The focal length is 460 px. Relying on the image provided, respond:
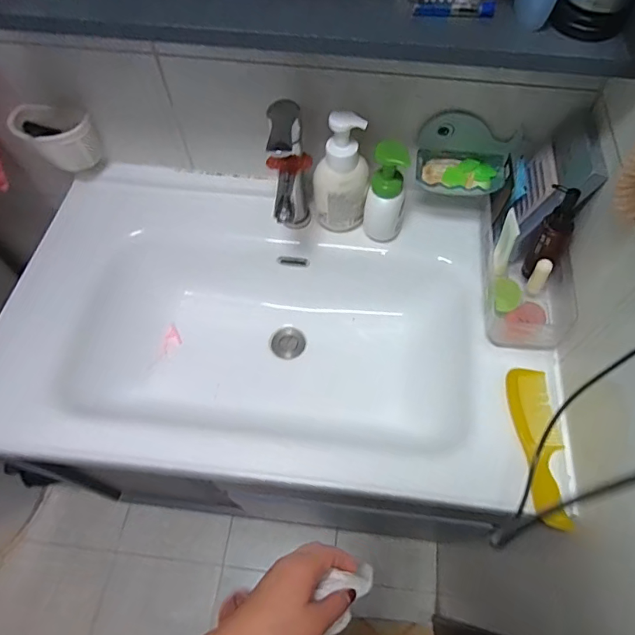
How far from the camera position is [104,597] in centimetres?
129.2

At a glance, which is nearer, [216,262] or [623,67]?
[623,67]

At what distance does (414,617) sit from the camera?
3.947 ft

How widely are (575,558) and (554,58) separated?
562mm

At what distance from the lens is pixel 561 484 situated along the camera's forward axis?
0.55 metres

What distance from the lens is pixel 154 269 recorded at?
0.80 meters

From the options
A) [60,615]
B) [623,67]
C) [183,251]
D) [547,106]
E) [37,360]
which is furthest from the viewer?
[60,615]

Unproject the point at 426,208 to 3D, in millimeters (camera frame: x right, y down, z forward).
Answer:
(187, -186, 783)

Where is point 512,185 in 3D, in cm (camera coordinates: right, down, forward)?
(28.9, -19.5, 67.2)

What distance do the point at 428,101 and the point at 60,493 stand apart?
1.46 metres

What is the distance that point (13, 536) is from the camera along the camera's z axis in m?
1.36

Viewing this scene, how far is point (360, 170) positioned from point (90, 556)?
1.31 m

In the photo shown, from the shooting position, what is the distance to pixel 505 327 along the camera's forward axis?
0.63 m

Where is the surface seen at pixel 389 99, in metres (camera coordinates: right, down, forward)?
(0.106, -0.319, 0.678)

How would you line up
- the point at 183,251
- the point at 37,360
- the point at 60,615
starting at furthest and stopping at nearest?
the point at 60,615, the point at 183,251, the point at 37,360

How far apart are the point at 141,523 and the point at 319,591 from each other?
3.673 ft

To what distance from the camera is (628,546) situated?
477 mm

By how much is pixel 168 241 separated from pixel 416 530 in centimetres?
102.5

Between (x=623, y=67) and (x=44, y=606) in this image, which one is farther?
(x=44, y=606)

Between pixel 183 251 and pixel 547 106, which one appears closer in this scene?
pixel 547 106

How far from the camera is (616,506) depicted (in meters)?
0.50

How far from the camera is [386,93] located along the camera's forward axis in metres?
0.67

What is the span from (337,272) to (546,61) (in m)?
0.46
